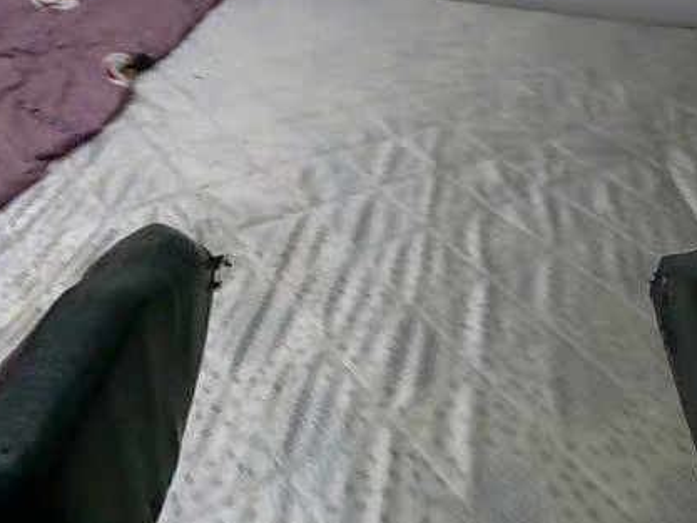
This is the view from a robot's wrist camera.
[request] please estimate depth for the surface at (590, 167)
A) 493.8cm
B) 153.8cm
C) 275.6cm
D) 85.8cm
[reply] D)
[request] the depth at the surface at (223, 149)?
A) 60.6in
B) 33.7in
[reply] B)
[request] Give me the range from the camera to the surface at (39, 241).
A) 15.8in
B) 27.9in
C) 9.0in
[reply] B)
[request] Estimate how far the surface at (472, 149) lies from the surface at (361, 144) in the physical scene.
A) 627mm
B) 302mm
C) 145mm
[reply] C)
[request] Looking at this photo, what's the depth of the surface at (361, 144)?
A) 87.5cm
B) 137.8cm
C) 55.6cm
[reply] A)
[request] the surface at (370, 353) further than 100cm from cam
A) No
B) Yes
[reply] A)
